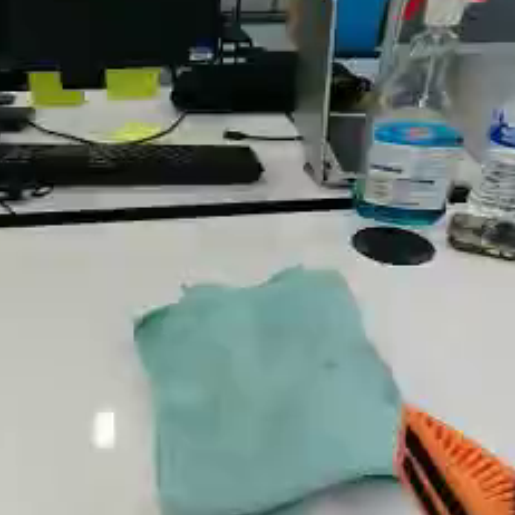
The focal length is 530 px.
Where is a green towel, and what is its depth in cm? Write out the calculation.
Position in the image: (273, 386)
Edge pixels: (154, 414), (389, 370)
Apparent size = √((389 − 154)² + (414 − 370)²) = 239 px
Real size ≈ 17.9 cm
Distance = focal length × real size ÷ apparent size = 530 × 17.9 ÷ 239 = 39.7 cm
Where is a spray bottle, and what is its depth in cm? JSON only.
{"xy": [411, 159], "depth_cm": 59.4}
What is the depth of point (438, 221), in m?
0.647
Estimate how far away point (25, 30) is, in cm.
66.8
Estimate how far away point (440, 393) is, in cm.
41.4
